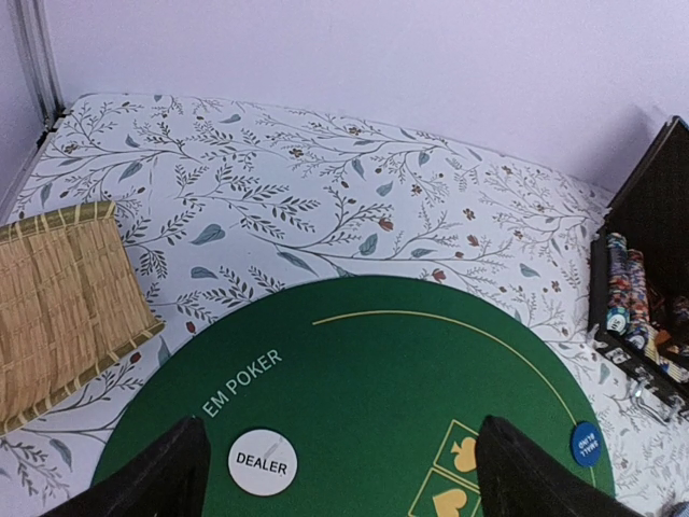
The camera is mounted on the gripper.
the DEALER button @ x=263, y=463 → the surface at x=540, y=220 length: 44.7 centimetres
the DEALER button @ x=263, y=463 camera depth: 21.9 centimetres
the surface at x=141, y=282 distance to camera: 26.8 centimetres
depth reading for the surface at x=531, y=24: 33.9 centimetres
